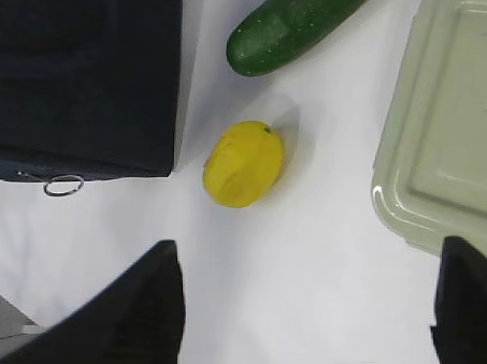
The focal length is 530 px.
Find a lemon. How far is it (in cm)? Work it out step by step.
Pixel: (242, 168)
Endpoints: (220, 203), (268, 126)
Span in pixels = √((268 − 220)² + (203 − 126)²) = 91 px
Real span ≈ 6.5 cm
Depth = focal length × real span ÷ span in pixels = 530 × 6.5 ÷ 91 = 37.9 cm
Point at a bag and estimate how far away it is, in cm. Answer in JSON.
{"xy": [73, 6], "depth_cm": 35.0}
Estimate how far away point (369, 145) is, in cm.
35.0
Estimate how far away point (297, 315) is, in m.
0.372
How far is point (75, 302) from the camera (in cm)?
51.8
